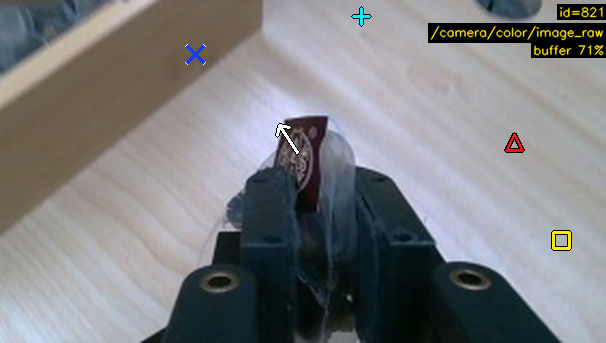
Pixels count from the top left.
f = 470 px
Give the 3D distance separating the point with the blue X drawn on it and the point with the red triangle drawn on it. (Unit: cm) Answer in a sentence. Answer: The estimated distance from the point with the red triangle drawn on it to the point with the blue X drawn on it is 19.1 centimeters.
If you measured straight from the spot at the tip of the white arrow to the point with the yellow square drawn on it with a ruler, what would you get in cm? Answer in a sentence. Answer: The spot at the tip of the white arrow and the point with the yellow square drawn on it are 16.5 centimeters apart.
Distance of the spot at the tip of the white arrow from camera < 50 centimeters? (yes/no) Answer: Yes.
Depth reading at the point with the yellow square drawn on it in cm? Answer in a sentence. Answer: Along the camera's viewing axis, the point with the yellow square drawn on it is 25.5 centimeters out.
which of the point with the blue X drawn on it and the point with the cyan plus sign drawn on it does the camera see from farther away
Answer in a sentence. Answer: Of the point with the blue X drawn on it and the point with the cyan plus sign drawn on it, the camera is farther from the point with the cyan plus sign drawn on it.
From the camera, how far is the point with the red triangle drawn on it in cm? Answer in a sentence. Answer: The point with the red triangle drawn on it lies at roughly 27.8 centimeters from the camera.
